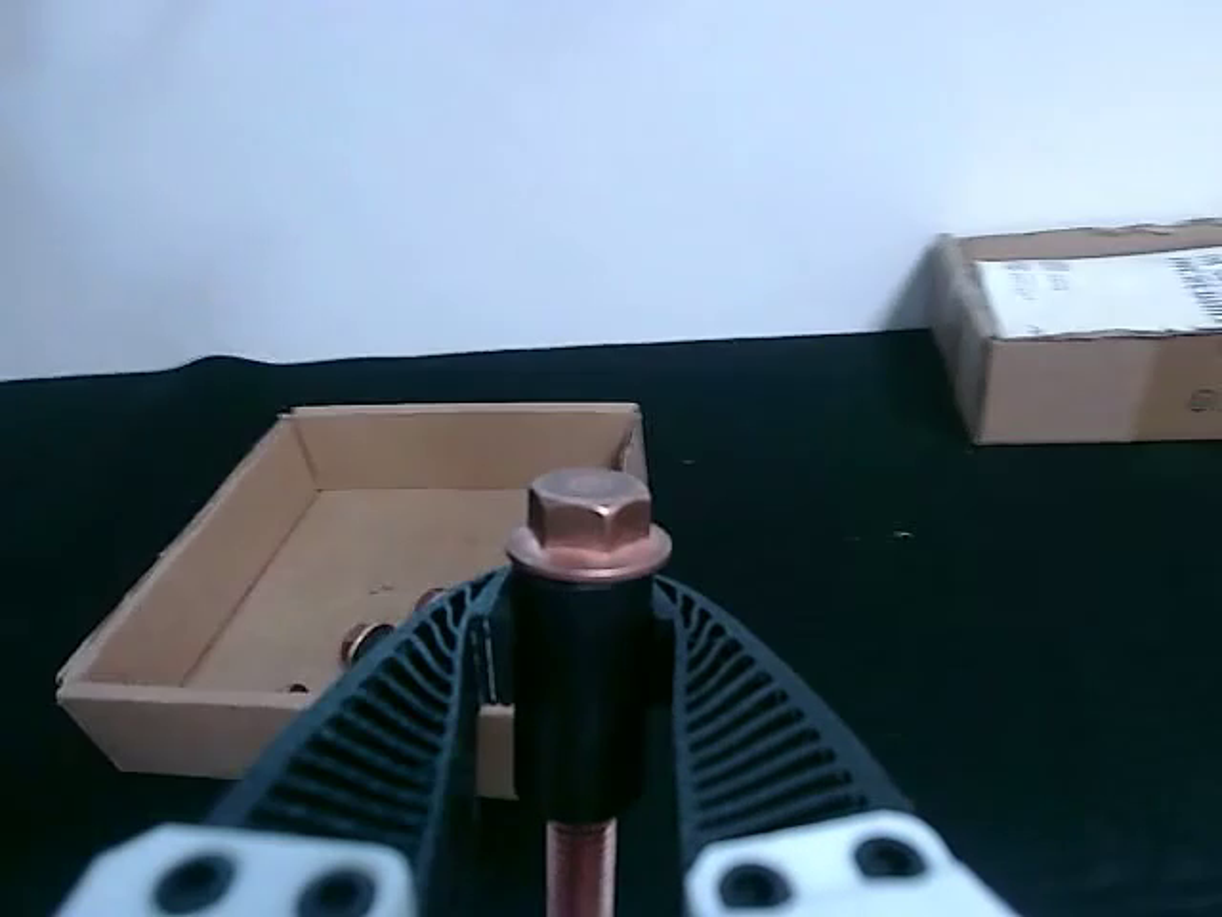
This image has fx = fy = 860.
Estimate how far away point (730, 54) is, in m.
0.403
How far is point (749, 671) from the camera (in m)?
0.107
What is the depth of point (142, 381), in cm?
55.4
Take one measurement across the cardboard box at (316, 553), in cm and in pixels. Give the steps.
Physical span ~ 20.1 cm
Opposite edges: (82, 726), (519, 405)
Span in the image = sqrt((519 - 82)**2 + (726 - 405)**2) = 542 px
